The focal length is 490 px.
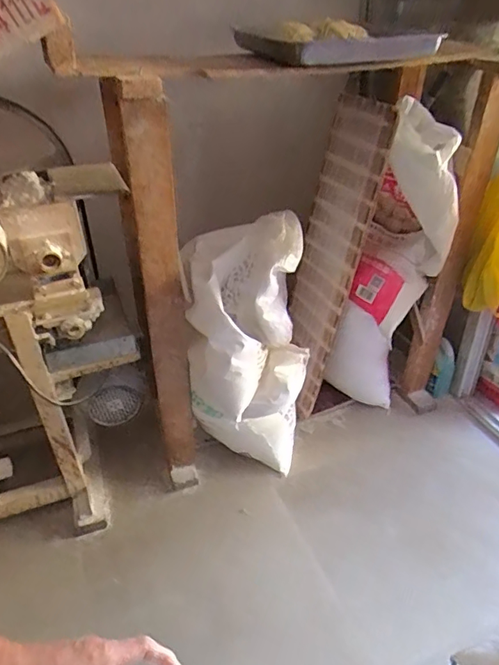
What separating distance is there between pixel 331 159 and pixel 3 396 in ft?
4.122

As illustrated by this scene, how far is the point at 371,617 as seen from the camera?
3.862 feet

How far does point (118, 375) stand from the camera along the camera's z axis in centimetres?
144.2

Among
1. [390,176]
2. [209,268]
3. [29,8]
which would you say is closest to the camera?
[29,8]

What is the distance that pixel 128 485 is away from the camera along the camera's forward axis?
1.496 metres

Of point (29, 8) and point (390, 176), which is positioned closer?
point (29, 8)

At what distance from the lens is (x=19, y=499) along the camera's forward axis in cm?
136.6

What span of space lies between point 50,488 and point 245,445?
581 millimetres

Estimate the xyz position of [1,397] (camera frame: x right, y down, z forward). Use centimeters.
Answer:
(-77.7, 20.4, 153.9)

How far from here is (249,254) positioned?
1.241 meters

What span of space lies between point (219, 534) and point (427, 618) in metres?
0.561

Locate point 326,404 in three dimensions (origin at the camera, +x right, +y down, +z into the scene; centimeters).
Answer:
(28.3, 26.4, 180.4)

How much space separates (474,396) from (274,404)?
0.952 m

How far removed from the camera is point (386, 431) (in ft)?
5.533

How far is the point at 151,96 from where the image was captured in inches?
38.02

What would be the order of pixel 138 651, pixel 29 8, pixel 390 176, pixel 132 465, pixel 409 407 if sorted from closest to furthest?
1. pixel 138 651
2. pixel 29 8
3. pixel 390 176
4. pixel 132 465
5. pixel 409 407

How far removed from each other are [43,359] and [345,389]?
39.33 inches

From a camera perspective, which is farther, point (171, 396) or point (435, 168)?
point (171, 396)

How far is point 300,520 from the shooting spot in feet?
4.649

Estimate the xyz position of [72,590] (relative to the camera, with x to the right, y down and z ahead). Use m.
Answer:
(-0.458, 0.668, 1.270)

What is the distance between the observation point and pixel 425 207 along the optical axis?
4.377ft

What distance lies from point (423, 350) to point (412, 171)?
0.712m

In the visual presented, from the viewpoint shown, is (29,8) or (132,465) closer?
(29,8)
